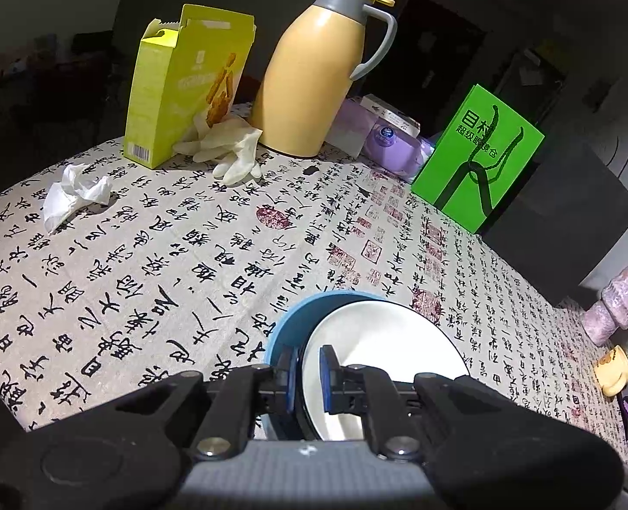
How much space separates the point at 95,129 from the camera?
4.724ft

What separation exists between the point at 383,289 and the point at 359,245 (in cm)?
7.4

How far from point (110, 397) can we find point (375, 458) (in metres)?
0.197

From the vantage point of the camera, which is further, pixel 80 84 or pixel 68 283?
pixel 80 84

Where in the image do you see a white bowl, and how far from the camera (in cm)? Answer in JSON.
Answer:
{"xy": [388, 351], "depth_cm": 20.2}

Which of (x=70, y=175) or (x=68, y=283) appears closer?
(x=68, y=283)

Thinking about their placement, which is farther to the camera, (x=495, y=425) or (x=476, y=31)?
(x=476, y=31)

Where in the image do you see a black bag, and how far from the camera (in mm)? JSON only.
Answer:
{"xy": [562, 218], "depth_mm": 561}

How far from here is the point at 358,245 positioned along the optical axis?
1.411 ft

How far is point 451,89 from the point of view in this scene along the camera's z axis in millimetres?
3634

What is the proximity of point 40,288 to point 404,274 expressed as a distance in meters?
0.417

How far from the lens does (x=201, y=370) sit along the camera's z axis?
21.8cm

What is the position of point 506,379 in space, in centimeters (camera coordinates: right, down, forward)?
(26.3, 16.5, 36.0)

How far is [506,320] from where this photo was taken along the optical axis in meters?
0.471

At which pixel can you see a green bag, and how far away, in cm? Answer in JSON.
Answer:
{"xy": [480, 157], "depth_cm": 59.5}

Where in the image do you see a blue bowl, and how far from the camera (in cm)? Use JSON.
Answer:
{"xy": [294, 322], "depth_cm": 19.4}

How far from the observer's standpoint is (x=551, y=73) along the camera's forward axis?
7.172 feet

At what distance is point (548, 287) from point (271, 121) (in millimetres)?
704

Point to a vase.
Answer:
(623, 299)

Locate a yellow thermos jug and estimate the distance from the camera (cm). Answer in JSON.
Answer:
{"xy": [310, 70], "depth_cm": 45.1}

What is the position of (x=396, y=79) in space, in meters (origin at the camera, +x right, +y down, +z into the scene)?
(1.075, -2.295, 3.688)

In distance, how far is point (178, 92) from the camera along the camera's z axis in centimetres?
32.7

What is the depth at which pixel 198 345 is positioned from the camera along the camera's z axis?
23.3cm
